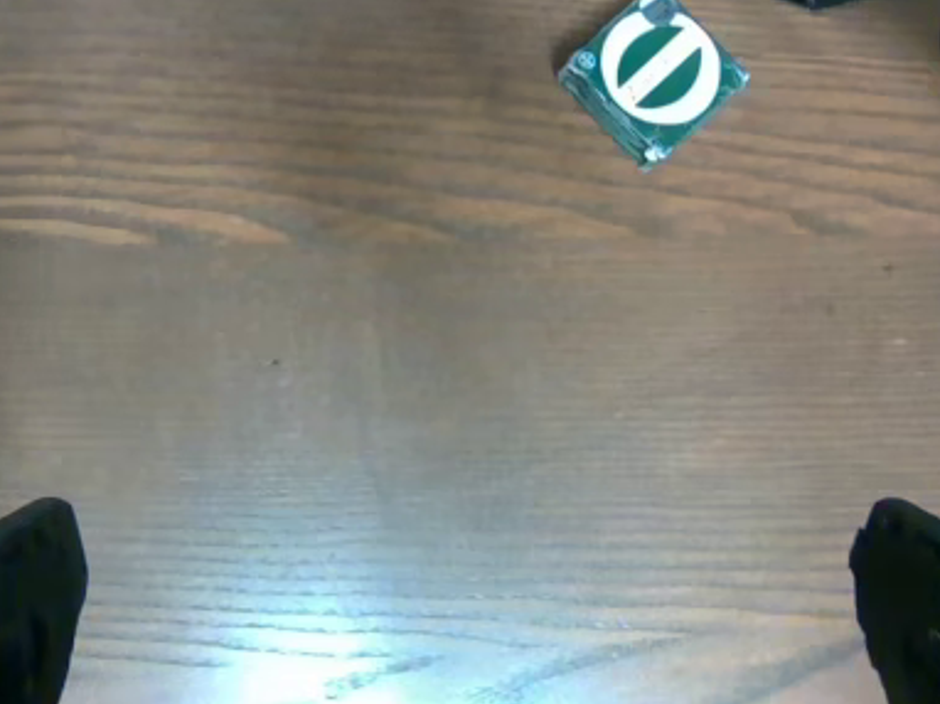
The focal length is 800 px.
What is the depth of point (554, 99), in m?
0.392
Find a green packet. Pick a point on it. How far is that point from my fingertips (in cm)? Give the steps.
Where the fingertips would meet: at (455, 550), depth ≈ 9.5 cm
Green packet: at (655, 77), depth ≈ 36.9 cm
Ahead = object depth − fingertip depth = 36.9 − 9.5 = 27.4 cm
Right of the fingertips ≈ 9.0 cm
Down from the fingertips ≈ -12.1 cm
Straight-line distance = √(ahead² + right² + down²) = √(27.4² + 9.0² + (-12.1)²) = 31.3 cm
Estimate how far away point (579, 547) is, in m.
0.358
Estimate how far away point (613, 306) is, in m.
0.377
